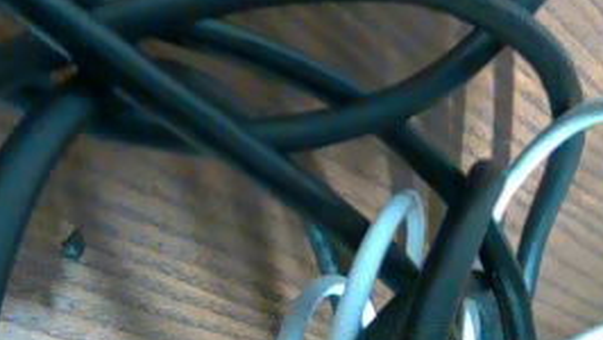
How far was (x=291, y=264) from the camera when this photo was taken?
0.13 metres

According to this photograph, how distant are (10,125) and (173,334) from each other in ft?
0.15

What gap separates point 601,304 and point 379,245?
0.362ft

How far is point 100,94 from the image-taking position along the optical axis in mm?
89

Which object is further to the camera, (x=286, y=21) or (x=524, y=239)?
(x=524, y=239)

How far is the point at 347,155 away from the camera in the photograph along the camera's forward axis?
0.424ft

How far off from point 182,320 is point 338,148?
3.9 centimetres

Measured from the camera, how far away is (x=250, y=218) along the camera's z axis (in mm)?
123

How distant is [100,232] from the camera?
10.9cm

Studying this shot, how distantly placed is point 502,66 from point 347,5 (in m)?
0.04

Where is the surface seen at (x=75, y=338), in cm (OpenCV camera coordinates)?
(-3.6, 2.7, 11.4)

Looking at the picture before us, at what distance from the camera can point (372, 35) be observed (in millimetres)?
122

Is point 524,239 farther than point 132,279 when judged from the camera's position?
Yes

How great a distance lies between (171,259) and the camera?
11.8 centimetres

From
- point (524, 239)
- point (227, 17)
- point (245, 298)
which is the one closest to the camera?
point (227, 17)

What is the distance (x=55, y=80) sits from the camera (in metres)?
0.09

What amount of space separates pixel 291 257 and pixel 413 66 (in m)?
0.04

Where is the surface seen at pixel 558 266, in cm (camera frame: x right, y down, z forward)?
(5.9, 2.2, 17.6)

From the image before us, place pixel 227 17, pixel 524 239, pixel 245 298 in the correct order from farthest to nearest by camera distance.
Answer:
pixel 524 239 → pixel 245 298 → pixel 227 17

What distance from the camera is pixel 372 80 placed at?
0.413 ft

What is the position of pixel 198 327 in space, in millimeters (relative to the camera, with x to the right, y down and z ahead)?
(-18, 27, 126)

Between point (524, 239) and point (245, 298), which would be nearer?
point (245, 298)
